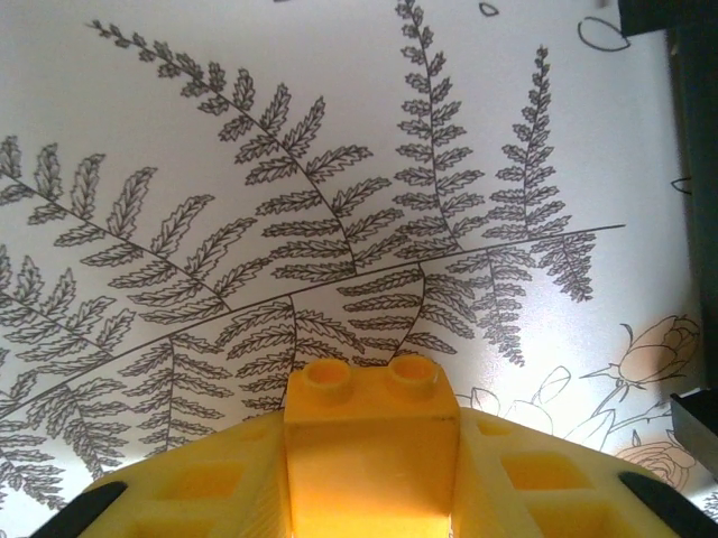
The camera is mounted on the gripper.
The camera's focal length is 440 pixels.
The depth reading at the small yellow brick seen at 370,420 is 76 millimetres.
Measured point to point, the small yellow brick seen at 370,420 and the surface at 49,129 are 70 millimetres apart.
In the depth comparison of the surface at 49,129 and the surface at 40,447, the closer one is the surface at 49,129.
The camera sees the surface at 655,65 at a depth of 74 millimetres.
